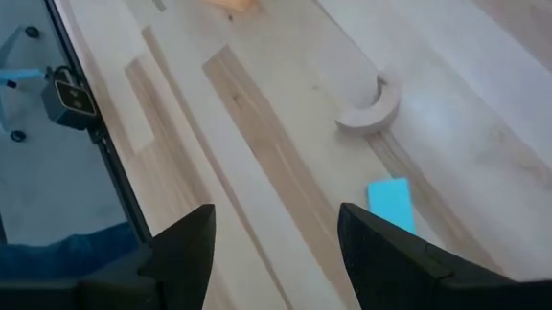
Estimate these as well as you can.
The gap between the jaw tips and the light blue block located at (391, 207) is about 6.4 inches.
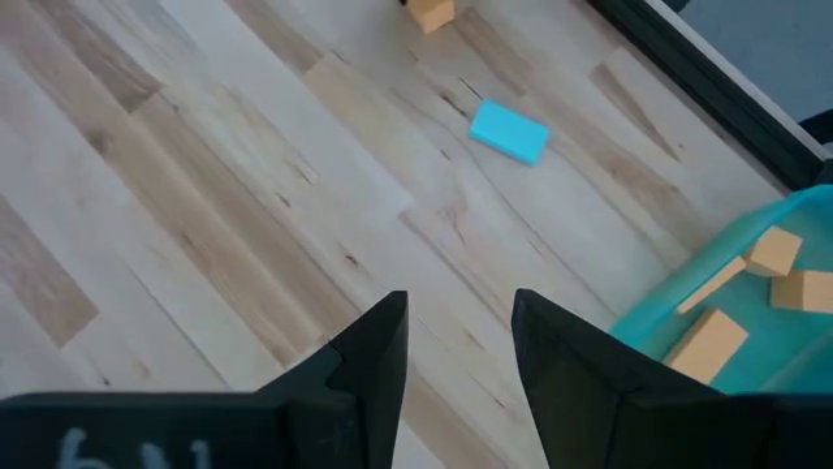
The gap between the jaw tips and the teal tray located at (782, 362) is about 14.3 inches.
